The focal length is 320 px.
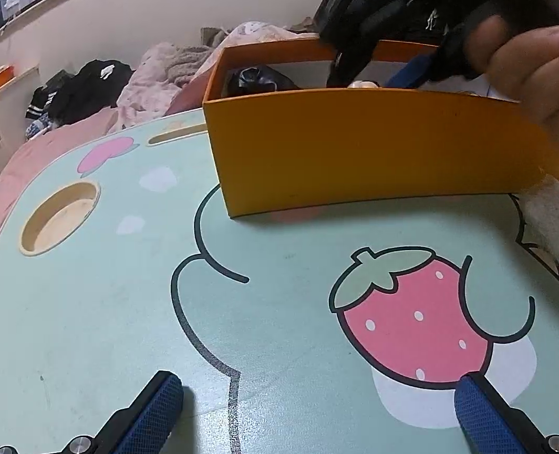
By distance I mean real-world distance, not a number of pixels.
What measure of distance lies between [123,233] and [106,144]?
151 millimetres

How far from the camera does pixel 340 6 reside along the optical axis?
0.131m

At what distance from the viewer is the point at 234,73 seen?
0.738 ft

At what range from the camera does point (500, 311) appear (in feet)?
0.402

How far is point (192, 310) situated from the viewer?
0.138 metres

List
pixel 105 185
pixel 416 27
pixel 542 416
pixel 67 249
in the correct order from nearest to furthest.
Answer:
pixel 542 416
pixel 67 249
pixel 105 185
pixel 416 27

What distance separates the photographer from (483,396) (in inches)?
2.96

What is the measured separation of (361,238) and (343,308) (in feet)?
0.141

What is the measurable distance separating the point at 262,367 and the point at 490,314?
106 millimetres

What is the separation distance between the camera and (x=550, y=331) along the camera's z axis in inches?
4.32

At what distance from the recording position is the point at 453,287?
0.135 meters

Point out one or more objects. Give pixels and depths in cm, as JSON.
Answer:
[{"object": "mint cartoon table", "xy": [82, 324], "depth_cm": 13.7}, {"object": "orange box", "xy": [372, 151], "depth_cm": 15.9}]

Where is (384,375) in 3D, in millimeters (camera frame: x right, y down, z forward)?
(40, 56, 109)

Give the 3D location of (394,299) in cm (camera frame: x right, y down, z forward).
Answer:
(5.0, 3.1, 13.4)

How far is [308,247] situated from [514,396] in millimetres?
119

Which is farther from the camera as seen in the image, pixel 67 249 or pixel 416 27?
pixel 416 27

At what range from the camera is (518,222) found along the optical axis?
16.5 centimetres

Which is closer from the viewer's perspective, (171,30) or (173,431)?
(173,431)
